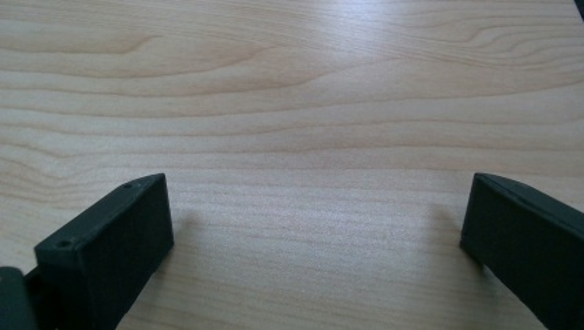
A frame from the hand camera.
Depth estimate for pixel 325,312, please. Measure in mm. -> Somewhere near 86 millimeters.
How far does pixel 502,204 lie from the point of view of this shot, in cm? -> Approximately 7.0 centimeters.
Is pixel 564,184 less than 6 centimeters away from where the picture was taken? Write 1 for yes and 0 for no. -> 0
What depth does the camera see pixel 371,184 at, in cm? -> About 10.4 centimeters from the camera.
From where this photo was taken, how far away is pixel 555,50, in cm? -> 13.3 centimeters.
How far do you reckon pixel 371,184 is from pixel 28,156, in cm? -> Just about 12.6 centimeters.
